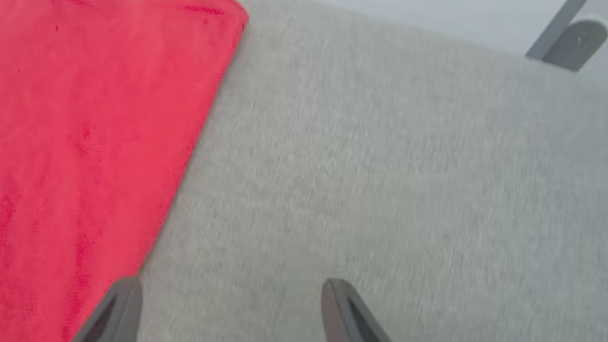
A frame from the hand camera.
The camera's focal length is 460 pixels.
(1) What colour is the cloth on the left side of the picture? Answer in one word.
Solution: Red
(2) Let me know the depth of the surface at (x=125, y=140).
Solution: around 26.7cm
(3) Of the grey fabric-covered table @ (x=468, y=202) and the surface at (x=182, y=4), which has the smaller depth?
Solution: the grey fabric-covered table @ (x=468, y=202)
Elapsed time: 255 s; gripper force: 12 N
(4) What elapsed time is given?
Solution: The elapsed time given is 255 s.
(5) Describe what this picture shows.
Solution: A piece of soft red fabric lies on the left of a flat grey surface, with two dark gripper fingers reaching in from the bottom edge.
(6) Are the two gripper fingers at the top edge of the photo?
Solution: No, the two gripper fingers are at the bottom edge of the photo.
